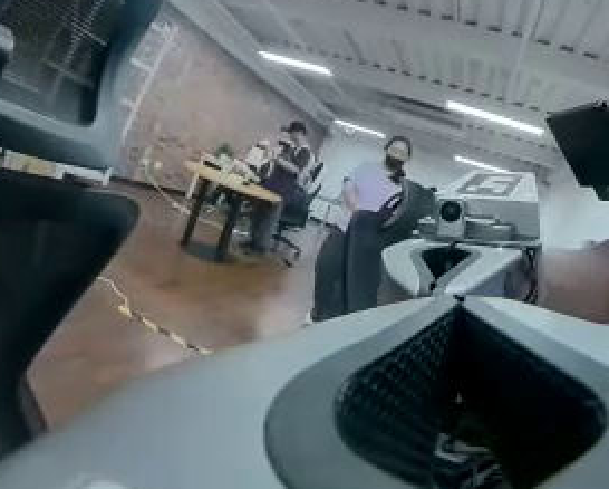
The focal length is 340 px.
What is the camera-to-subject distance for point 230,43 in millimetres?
4823

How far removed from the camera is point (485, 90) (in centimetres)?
374.4

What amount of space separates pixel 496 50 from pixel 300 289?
2996 millimetres

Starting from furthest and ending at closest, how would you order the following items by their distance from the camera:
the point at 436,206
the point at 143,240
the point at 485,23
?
the point at 143,240 > the point at 485,23 > the point at 436,206

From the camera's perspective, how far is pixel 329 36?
430.0 cm

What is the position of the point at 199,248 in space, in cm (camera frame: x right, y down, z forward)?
(-102.4, 6.3, 360.8)

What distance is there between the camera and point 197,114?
5.244 meters

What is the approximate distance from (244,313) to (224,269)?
82.8 cm

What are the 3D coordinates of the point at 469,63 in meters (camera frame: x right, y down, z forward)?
(1.835, -2.107, 3.251)

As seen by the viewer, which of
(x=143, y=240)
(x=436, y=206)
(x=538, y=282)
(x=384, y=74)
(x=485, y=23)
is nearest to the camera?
(x=538, y=282)

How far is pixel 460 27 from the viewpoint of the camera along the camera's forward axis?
253.9 centimetres

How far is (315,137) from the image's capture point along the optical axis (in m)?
5.663

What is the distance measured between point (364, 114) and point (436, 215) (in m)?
5.354

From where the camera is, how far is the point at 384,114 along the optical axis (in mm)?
4861

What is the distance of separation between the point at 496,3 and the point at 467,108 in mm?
1559

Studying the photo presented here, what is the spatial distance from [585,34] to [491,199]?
3.074m

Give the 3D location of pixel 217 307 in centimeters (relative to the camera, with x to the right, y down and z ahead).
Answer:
(-59.5, 42.9, 254.2)

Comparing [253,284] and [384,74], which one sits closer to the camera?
[253,284]

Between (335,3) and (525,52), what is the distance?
84.79 inches

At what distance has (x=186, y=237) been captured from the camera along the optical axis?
11.465ft

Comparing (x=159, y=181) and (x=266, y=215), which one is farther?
(x=159, y=181)

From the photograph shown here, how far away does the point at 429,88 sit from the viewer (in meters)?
4.278

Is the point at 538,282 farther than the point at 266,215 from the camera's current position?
No
